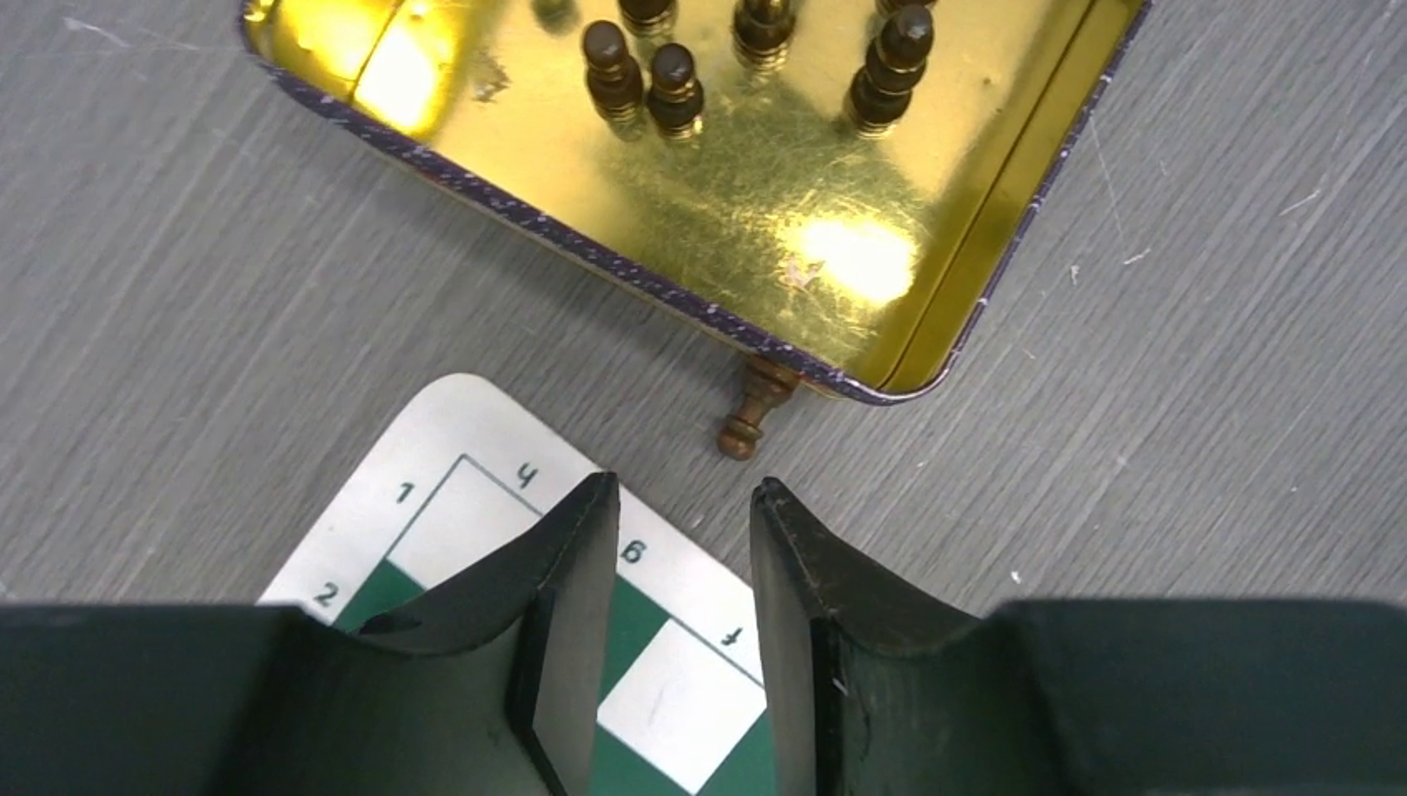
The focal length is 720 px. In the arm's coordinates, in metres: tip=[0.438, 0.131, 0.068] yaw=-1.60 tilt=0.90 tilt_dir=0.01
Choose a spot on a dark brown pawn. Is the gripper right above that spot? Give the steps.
Dark brown pawn: pixel (676, 90)
Spot straight below the gripper: (694, 477)
Offset right in the image: about -0.002 m
Offset up in the image: about 0.095 m
Image right, in the arm's axes = (cos(yaw), sin(yaw)) = (cos(-1.60), sin(-1.60)) = (-0.029, -1.000)
Image up, in the arm's axes = (-sin(yaw), cos(yaw)) = (1.000, -0.029)
Move = offset right * image right + offset up * image up = -0.002 * (-0.029, -1.000) + 0.095 * (1.000, -0.029) = (0.095, -0.001) m
New position = tip + move = (0.438, 0.131) + (0.095, -0.001) = (0.533, 0.130) m
Length of the move = sqrt(0.095^2 + (-0.001)^2) = 0.095 m
Lined up (within 0.02 m)? 0.095 >= 0.02, so no
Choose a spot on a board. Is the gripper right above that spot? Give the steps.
Board: pixel (472, 468)
Spot straight below the gripper: (694, 477)
Offset right in the image: about -0.062 m
Offset up in the image: about 0.002 m
Image right, in the arm's axes = (cos(yaw), sin(yaw)) = (cos(-1.60), sin(-1.60)) = (-0.029, -1.000)
Image up, in the arm's axes = (-sin(yaw), cos(yaw)) = (1.000, -0.029)
Move = offset right * image right + offset up * image up = -0.062 * (-0.029, -1.000) + 0.002 * (1.000, -0.029) = (0.004, 0.062) m
New position = tip + move = (0.438, 0.131) + (0.004, 0.062) = (0.442, 0.193) m
Length of the move = sqrt(0.004^2 + 0.062^2) = 0.062 m
Lined up (within 0.02 m)? 0.062 >= 0.02, so no
